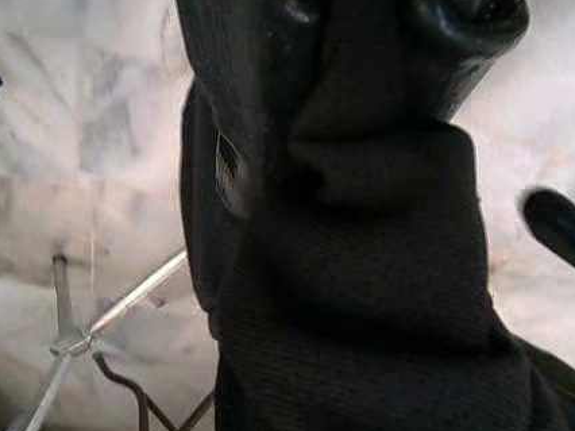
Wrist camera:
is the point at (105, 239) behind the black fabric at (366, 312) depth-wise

Yes.

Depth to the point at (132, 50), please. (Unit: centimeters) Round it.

About 92cm.

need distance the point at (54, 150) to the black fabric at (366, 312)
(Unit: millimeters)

I'd say 1106mm.

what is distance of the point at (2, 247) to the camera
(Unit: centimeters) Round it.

I'd estimate 123cm.

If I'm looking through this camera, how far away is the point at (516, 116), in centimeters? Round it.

86cm, roughly.

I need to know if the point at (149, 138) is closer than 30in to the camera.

No.

